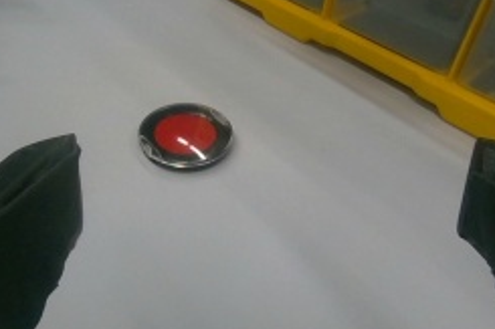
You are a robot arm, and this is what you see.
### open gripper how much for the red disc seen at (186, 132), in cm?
I'd put it at 4.0 centimetres.

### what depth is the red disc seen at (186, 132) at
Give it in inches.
11.3 inches or so.

